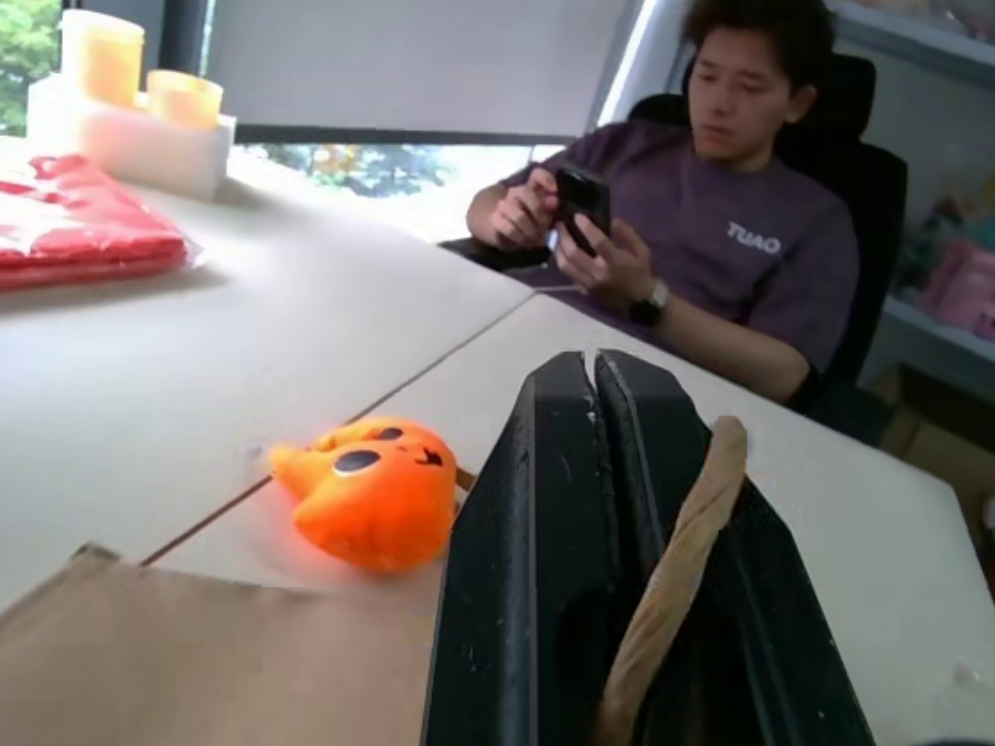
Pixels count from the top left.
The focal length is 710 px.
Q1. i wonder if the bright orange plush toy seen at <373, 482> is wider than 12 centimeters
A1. no

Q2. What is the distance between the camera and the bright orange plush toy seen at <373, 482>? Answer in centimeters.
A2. 29.0 centimeters

